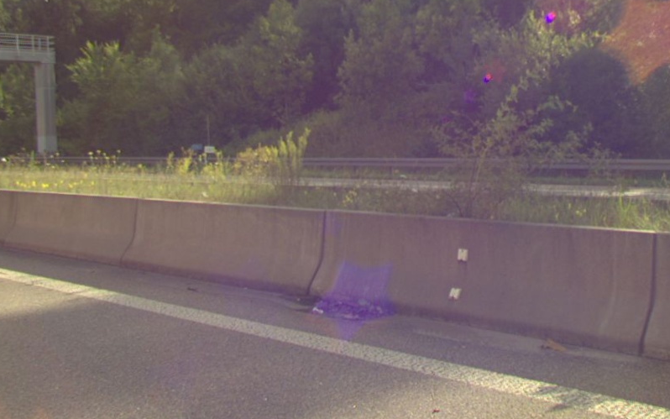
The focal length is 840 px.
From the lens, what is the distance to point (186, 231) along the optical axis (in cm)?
1003

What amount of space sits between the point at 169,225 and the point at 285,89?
3500 centimetres

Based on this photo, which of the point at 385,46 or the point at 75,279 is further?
the point at 385,46

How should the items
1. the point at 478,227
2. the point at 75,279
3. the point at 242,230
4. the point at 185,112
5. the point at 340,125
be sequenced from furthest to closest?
the point at 185,112, the point at 340,125, the point at 75,279, the point at 242,230, the point at 478,227

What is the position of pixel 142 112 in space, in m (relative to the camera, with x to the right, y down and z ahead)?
(-11.55, -5.72, 51.47)

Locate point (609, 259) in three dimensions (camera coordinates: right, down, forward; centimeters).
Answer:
(203, 36, 609)

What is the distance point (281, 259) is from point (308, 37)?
4710cm

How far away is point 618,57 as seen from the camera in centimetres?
2946

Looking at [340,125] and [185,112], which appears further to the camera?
[185,112]

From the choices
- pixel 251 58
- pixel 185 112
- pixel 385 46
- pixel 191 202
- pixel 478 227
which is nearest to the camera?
pixel 478 227

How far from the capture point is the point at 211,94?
48787mm

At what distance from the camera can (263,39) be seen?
1798 inches

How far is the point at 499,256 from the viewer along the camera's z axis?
682 cm

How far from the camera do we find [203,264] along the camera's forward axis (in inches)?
379

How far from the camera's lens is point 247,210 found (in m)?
9.27

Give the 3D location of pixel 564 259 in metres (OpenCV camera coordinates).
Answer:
(1.75, 0.37, 6.30)

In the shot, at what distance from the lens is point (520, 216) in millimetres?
7091

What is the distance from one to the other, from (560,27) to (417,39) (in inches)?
683

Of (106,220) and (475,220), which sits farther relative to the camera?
(106,220)

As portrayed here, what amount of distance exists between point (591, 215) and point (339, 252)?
2495 mm

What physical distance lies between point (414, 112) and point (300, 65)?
30.0 ft

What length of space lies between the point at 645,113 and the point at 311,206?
22.2 metres

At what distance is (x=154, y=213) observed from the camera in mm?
10522
